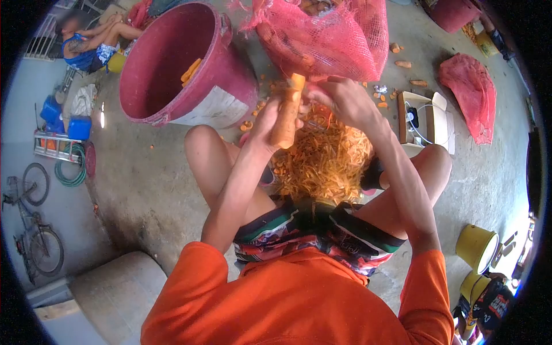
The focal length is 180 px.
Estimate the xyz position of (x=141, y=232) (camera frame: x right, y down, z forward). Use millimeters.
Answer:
(-1045, 484, 1117)

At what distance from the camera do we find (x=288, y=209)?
486mm

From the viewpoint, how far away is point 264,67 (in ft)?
3.04

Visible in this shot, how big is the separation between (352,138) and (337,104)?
1.347 ft

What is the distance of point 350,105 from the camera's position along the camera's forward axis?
0.28 metres

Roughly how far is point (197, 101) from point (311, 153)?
514 millimetres

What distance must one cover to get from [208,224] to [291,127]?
0.833 ft

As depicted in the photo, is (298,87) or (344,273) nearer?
(298,87)

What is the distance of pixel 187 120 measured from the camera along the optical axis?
52.7cm

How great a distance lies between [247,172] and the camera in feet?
1.10

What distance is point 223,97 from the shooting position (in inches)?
20.85

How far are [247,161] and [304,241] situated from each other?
0.24 metres

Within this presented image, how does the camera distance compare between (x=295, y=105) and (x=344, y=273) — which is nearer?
(x=295, y=105)

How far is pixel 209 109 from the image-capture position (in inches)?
20.82

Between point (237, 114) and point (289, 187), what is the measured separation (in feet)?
1.35

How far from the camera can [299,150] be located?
2.585 feet

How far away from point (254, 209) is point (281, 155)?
45.6 centimetres

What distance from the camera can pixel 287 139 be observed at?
0.30m

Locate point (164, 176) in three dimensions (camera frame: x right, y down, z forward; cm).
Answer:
(-67.5, 2.4, 100.8)

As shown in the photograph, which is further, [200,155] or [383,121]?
[200,155]

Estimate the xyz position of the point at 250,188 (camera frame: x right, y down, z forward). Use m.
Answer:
(-0.038, 0.031, 0.356)
